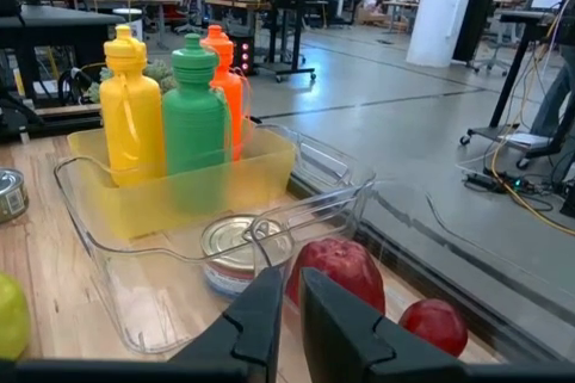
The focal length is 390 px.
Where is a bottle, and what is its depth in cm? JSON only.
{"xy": [217, 36], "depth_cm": 48.5}
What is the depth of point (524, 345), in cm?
30.3
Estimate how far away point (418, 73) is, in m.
5.541
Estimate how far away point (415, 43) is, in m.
6.028
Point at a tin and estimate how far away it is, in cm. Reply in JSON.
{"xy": [230, 269], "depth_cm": 32.7}
